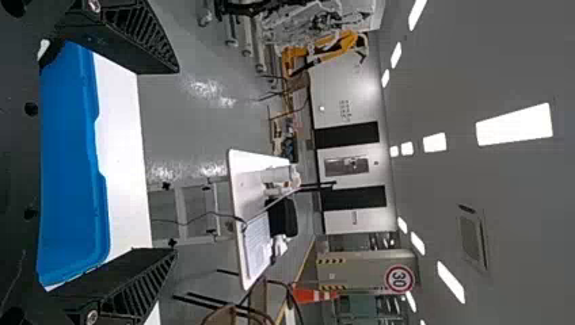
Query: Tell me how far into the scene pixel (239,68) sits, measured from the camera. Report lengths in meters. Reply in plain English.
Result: The distance from the camera to pixel (239,68) is 3.65 meters.
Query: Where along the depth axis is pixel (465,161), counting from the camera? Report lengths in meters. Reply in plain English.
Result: The camera is separated from pixel (465,161) by 3.81 meters.
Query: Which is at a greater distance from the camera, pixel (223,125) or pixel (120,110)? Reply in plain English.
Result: Of the pair pixel (223,125) and pixel (120,110), the one farther out is pixel (223,125).
